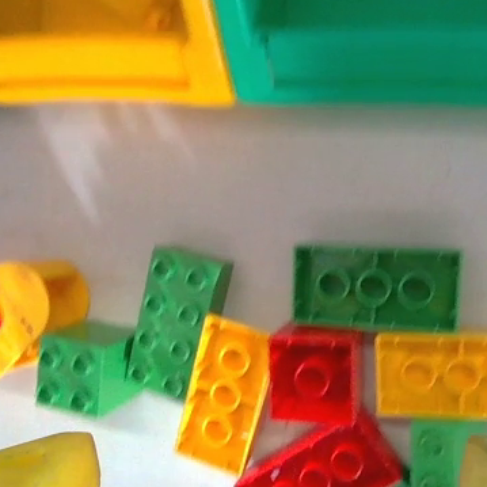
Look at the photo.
To increase the gap between the green lego @ (x=186, y=284) and the orange-yellow brick @ (x=433, y=375) by moving only the green lego @ (x=186, y=284), do I sweep it left or right in the image?
=> left
If a tracker's offset is estimated x minus true x (rightward positive), and it put the estimate on the orange-yellow brick @ (x=433, y=375) when the truth was the green lego @ (x=186, y=284), is the offset positive or negative?
=> positive
If a loop walks image rows from top to bottom, which of the green lego @ (x=186, y=284) or the orange-yellow brick @ (x=433, y=375) does it hit first?
=> the green lego
